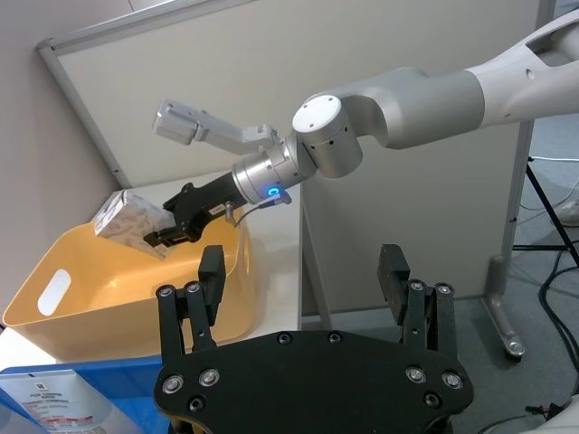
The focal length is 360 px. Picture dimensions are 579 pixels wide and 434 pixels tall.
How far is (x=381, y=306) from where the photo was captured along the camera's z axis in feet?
3.92

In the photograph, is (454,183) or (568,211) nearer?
(454,183)

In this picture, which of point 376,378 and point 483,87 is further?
point 483,87

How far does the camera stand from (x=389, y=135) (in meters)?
0.37

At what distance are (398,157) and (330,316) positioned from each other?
0.70 m

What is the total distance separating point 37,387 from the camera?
28.6 cm

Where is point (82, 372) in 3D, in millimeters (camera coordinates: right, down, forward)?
(-236, 177, 404)

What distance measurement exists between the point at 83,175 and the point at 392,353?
2.999 feet

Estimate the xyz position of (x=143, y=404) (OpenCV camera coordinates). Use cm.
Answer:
(-17.8, 22.9, 43.2)

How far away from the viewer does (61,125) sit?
0.78m

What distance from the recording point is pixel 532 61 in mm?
352

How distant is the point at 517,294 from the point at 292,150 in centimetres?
119.3

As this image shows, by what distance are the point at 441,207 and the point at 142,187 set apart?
787 millimetres

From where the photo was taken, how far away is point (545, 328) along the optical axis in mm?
1105

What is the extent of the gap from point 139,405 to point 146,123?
615 millimetres

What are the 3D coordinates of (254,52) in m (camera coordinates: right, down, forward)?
(-0.069, -0.335, 0.718)

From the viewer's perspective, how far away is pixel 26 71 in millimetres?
697

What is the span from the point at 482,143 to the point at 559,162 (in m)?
1.28

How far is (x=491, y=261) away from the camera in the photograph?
105.1 centimetres

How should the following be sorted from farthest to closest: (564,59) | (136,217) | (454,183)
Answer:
(454,183) → (136,217) → (564,59)

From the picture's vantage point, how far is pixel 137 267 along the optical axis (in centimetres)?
60.8

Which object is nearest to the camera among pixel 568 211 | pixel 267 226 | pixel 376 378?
pixel 376 378

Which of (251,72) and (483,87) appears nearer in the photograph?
(483,87)
